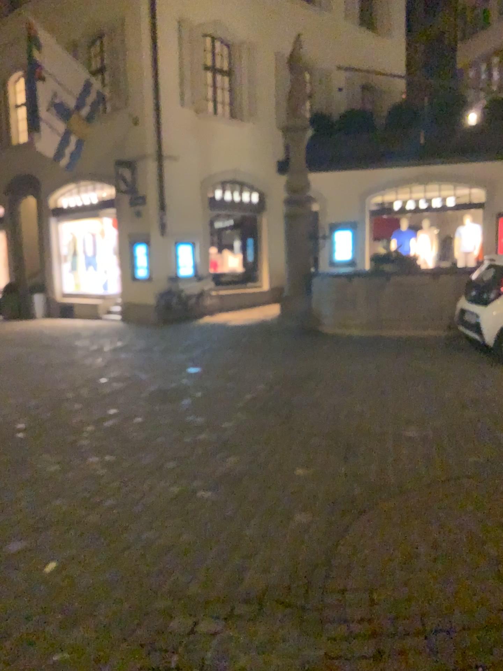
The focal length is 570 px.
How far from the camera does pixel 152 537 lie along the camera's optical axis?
3.08m

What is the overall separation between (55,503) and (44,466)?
0.68 meters

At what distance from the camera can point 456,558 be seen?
2777mm

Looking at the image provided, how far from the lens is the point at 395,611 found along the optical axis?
2.43m

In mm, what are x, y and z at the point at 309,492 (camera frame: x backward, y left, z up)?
(-3609, -374, -1048)

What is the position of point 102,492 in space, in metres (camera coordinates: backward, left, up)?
(-3.66, 0.96, -1.06)

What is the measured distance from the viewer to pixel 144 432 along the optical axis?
15.8ft

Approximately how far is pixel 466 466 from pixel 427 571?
4.67 ft

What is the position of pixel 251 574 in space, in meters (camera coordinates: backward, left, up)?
(-2.73, -0.01, -1.18)

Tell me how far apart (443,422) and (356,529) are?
2.12 metres

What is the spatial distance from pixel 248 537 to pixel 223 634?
0.77 m

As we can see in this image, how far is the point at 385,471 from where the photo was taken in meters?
3.91

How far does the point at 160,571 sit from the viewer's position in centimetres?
276

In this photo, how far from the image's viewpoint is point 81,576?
2734mm

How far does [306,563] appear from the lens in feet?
9.20

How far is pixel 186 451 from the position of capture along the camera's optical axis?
439cm
